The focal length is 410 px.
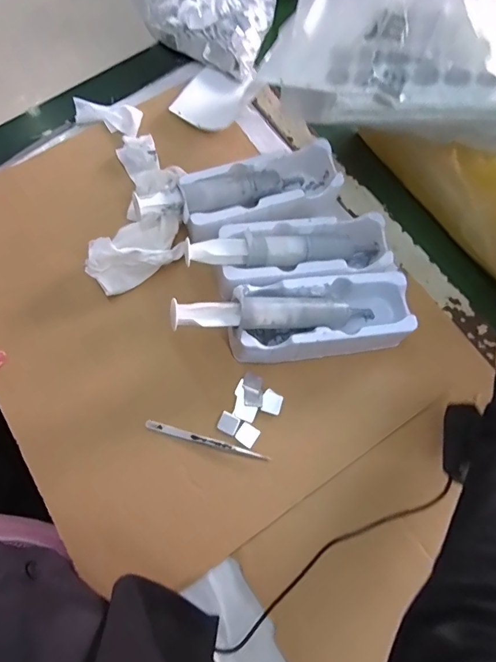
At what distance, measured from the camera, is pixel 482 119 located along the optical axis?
41.5 centimetres

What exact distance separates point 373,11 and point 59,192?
40.2 centimetres

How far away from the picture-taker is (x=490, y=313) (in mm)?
541

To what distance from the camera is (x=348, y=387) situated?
0.447 m

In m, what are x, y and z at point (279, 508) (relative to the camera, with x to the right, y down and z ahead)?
(0.030, 0.176, 0.409)

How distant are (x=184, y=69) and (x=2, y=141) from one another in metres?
0.264

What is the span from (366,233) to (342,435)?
22.3 centimetres

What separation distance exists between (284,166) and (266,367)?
0.239 m

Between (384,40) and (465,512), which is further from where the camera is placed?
(384,40)

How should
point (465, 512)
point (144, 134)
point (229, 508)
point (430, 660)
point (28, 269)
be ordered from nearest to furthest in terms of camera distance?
point (430, 660) < point (465, 512) < point (229, 508) < point (28, 269) < point (144, 134)

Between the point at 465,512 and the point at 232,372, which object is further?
the point at 232,372

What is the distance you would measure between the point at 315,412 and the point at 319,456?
4.5 cm

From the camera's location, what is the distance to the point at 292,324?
0.412m

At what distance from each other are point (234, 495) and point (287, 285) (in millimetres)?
221

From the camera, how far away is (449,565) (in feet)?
0.915

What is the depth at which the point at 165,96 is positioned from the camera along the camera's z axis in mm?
518

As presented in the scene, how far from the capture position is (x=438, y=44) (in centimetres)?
41.4

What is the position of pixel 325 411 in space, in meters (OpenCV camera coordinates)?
(0.081, 0.086, 0.441)

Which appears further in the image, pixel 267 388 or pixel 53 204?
pixel 53 204

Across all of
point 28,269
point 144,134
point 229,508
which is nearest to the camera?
point 229,508

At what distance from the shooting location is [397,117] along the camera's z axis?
0.429 metres

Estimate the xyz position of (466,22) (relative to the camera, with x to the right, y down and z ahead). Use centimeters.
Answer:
(21.7, -30.8, 41.3)

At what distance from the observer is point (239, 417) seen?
16.76 inches
